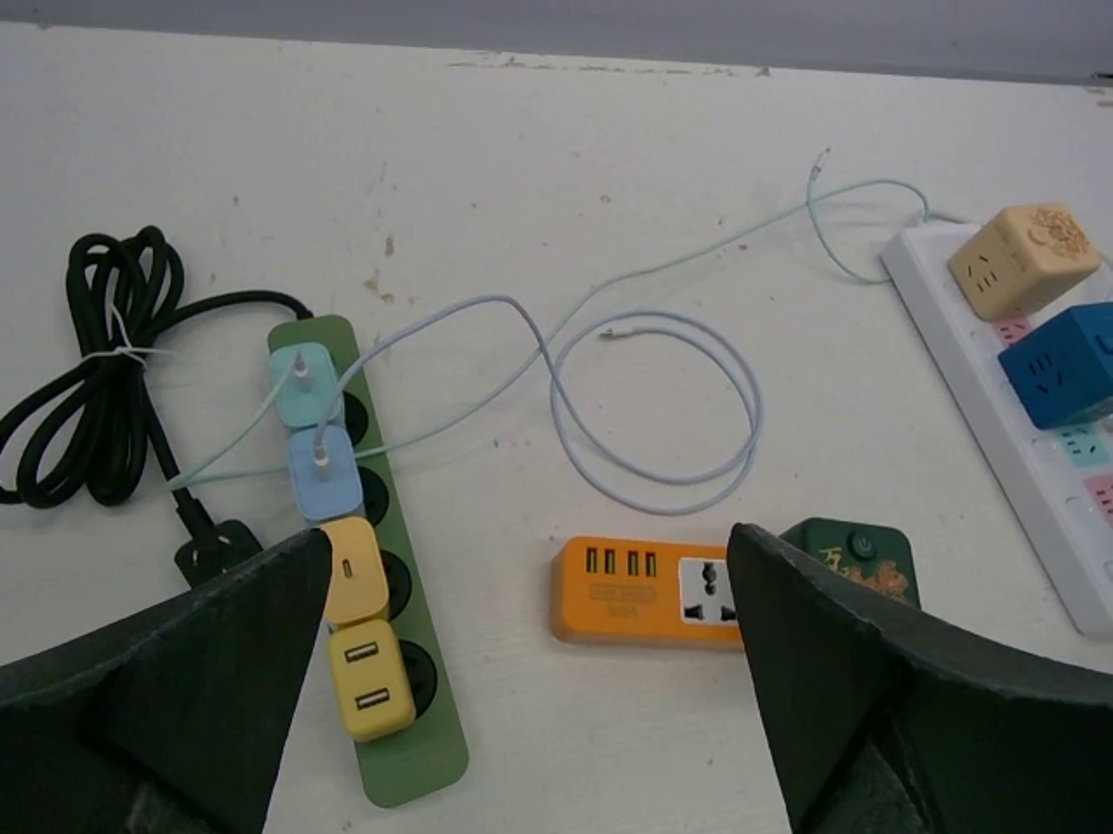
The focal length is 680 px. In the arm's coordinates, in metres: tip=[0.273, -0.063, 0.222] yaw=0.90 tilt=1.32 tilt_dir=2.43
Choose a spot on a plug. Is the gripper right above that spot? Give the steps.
Plug: at (366, 652)
Going straight down, the gripper lands at: (472, 664)
Gap right in the picture ≈ -0.045 m
Gap up in the picture ≈ -0.006 m
Picture right, in the arm's axes = (cos(yaw), sin(yaw)) = (cos(0.90), sin(0.90)) = (0.622, 0.783)
Picture up, in the arm's axes = (-sin(yaw), cos(yaw)) = (-0.783, 0.622)
Move = gap right · picture right + gap up · picture up = -0.045 · (0.622, 0.783) + (-0.006) · (-0.783, 0.622) = (-0.023, -0.039) m
Goal = tip + move = (0.273, -0.063) + (-0.023, -0.039) = (0.250, -0.102) m
Length of the move = √((-0.023)² + (-0.039)²) = 0.045 m
Lined up (within 0.02 m)? 0.045 ≥ 0.02, so no
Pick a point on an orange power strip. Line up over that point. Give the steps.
Orange power strip: at (619, 589)
Going straight down, the gripper lands at: (472, 664)
Gap right in the picture ≈ 0.069 m
Gap up in the picture ≈ 0.033 m
Picture right, in the arm's axes = (cos(yaw), sin(yaw)) = (cos(0.90), sin(0.90)) = (0.622, 0.783)
Picture up, in the arm's axes = (-sin(yaw), cos(yaw)) = (-0.783, 0.622)
Move = gap right · picture right + gap up · picture up = 0.069 · (0.622, 0.783) + 0.033 · (-0.783, 0.622) = (0.017, 0.075) m
Goal = tip + move = (0.273, -0.063) + (0.017, 0.075) = (0.290, 0.012) m
Length of the move = √(0.017² + 0.075²) = 0.077 m
Lined up to begin with (within 0.02 m)? 0.077 ≥ 0.02, so no
